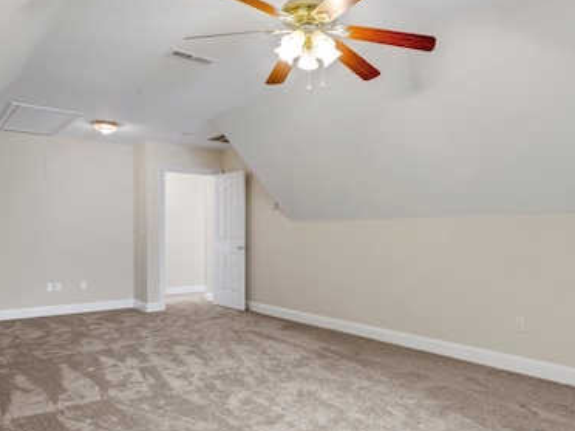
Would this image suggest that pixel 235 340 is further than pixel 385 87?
Yes

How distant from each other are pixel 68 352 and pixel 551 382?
455cm

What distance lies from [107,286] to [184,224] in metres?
2.30

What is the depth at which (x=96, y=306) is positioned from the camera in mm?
7331

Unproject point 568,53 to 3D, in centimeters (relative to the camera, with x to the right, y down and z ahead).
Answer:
(173, -99, 263)

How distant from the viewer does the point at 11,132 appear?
6.83 meters

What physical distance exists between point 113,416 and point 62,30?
272cm

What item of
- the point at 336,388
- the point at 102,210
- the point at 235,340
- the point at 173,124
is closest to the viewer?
the point at 336,388

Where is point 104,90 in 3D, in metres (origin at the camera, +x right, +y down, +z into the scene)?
(-1.82, -1.25, 4.78)

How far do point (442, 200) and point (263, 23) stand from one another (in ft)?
7.55

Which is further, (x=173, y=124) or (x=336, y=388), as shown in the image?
(x=173, y=124)

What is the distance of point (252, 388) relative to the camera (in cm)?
346

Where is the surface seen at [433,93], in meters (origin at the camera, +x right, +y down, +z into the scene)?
(1.16, -0.95, 3.46)

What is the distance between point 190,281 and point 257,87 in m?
5.78

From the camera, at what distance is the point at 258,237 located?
7.10 meters

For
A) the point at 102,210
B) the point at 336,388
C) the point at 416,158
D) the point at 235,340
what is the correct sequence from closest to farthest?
the point at 336,388, the point at 416,158, the point at 235,340, the point at 102,210

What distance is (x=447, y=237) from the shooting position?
438cm

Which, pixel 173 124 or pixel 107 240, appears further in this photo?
pixel 107 240

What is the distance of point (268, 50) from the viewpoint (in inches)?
143

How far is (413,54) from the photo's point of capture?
11.1ft

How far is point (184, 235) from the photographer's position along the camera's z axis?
9337 mm

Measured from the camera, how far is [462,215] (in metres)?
4.23

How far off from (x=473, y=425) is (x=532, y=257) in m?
1.71
